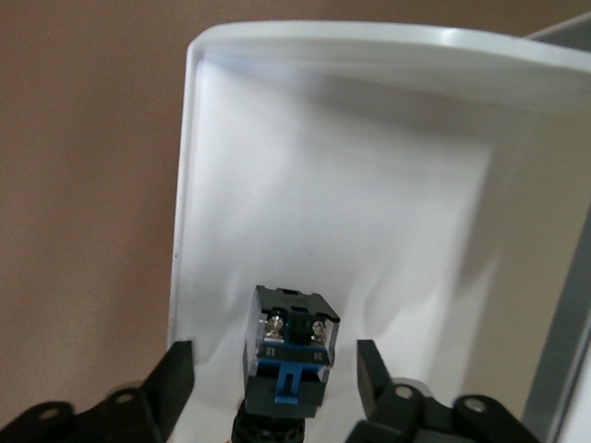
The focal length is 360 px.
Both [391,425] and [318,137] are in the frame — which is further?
[318,137]

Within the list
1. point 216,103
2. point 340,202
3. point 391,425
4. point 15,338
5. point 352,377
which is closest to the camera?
point 391,425

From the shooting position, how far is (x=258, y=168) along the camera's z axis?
143mm

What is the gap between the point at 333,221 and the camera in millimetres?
156

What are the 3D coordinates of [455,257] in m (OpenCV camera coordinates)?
(0.075, 0.016, 0.169)

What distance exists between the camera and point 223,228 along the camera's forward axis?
0.468ft

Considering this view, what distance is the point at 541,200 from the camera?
0.476ft

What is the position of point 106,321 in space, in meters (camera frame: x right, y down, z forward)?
(-0.195, 0.101, 0.362)

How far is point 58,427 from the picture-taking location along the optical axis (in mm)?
97

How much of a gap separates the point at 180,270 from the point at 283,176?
0.055 metres

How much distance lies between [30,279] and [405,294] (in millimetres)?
352

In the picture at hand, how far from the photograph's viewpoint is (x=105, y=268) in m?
0.349

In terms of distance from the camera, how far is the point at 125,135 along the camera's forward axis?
1.066 feet

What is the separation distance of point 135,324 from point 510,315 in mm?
343

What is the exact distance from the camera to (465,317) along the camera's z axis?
16.8 centimetres

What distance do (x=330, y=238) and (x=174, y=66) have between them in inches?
9.90

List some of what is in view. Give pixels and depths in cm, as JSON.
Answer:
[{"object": "button", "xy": [288, 355], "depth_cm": 12.7}, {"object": "drawer", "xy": [304, 166], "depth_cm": 14.8}]

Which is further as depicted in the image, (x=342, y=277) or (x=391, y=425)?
(x=342, y=277)
